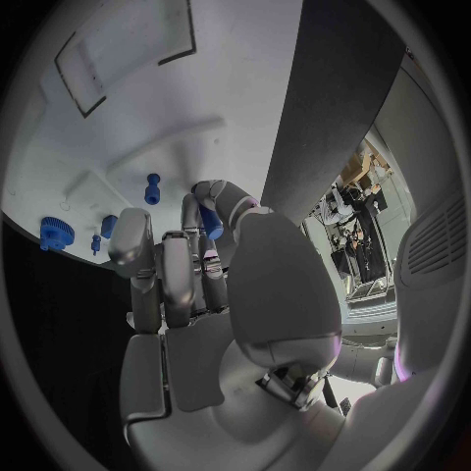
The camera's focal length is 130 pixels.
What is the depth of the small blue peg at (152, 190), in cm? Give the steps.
Real size ≈ 2.2 cm
Edge pixels: (152, 174), (152, 204)
Size in the image = 204 − 174 = 30 px
Distance = focal length × real size / size in the image = 130 × 2.2 / 30 = 9.5 cm
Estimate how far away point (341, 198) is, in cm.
184.8
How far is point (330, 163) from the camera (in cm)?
17.0
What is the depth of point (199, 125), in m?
0.09
